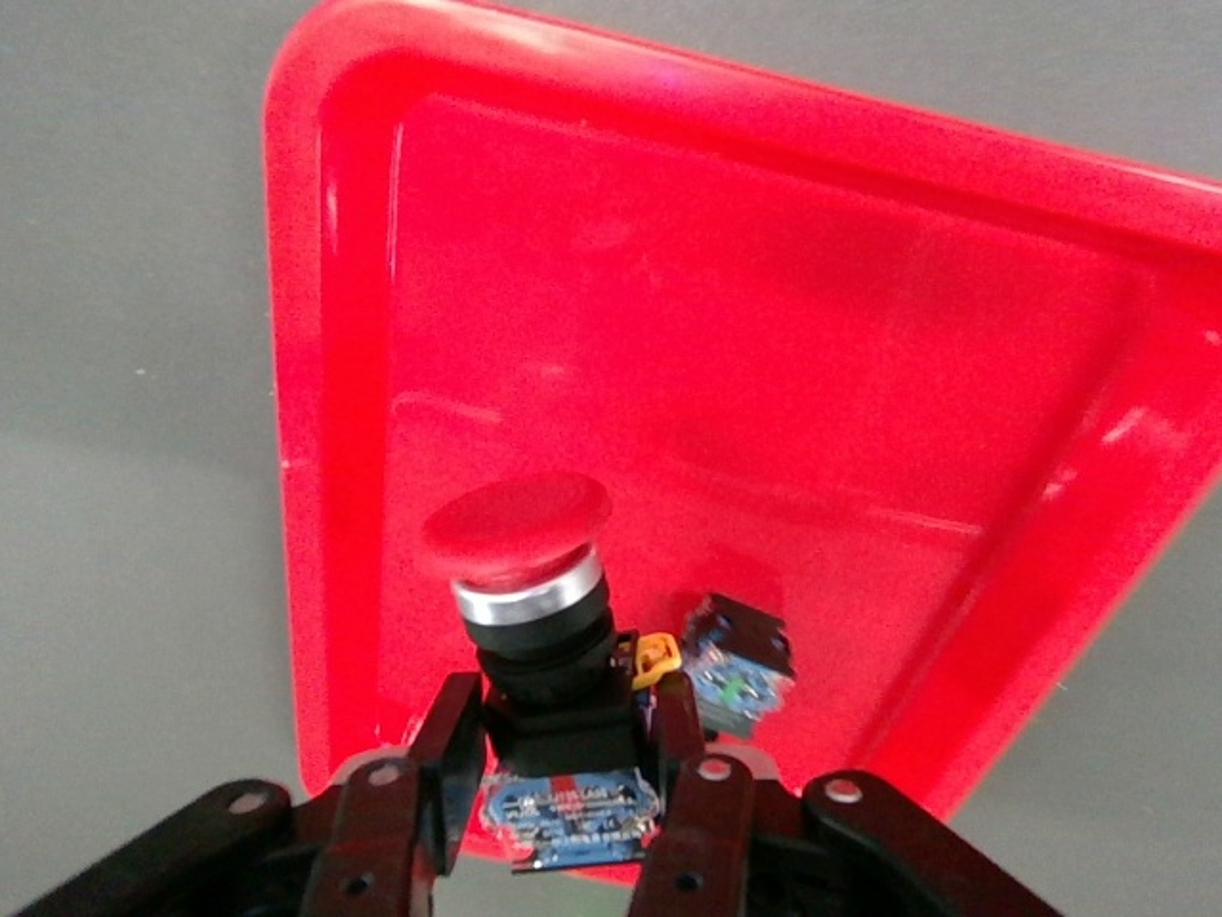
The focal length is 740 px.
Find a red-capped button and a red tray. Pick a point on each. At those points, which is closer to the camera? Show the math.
Red-capped button: at (510, 533), depth ≈ 13.6 cm
Red tray: at (881, 362), depth ≈ 22.4 cm
Comparison: 13.6 < 22.4
Closer to the camera: red-capped button
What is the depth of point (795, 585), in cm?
27.3
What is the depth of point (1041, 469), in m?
0.238
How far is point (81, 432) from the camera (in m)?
0.263
